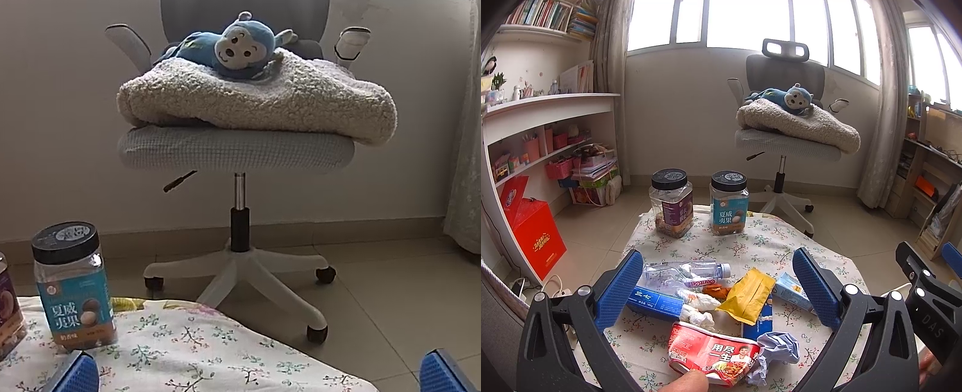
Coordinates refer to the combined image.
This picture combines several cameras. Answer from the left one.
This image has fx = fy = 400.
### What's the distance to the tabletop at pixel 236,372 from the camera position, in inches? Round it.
18 inches

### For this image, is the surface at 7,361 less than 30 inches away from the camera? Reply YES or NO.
YES

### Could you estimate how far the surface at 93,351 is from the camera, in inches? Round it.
19 inches

